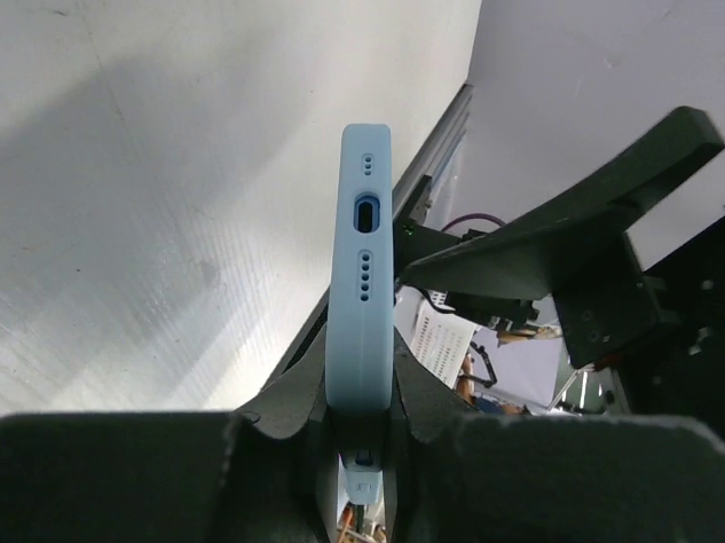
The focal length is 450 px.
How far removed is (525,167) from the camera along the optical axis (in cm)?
70.2

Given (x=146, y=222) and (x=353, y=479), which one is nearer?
(x=353, y=479)

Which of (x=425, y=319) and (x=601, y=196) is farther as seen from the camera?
(x=425, y=319)

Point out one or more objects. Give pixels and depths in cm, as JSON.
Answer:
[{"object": "case", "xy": [364, 330], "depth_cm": 8.8}]

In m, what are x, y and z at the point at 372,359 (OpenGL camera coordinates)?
(0.002, -0.017, -0.086)

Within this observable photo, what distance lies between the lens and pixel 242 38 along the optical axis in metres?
0.164

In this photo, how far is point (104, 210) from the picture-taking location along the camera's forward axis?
0.433ft

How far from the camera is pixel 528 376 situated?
156.62 inches

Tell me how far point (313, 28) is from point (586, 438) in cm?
21.7

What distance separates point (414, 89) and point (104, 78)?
308 mm

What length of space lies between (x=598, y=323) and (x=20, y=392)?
0.205m

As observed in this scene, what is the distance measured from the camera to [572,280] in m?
0.203

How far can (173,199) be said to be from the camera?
0.518ft

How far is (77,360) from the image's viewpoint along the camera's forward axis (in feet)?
0.458

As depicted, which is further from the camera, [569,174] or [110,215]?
[569,174]

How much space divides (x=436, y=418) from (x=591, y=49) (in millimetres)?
625

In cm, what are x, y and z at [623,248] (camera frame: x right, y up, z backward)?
(10.5, 0.9, -17.8)

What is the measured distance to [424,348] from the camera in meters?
0.910
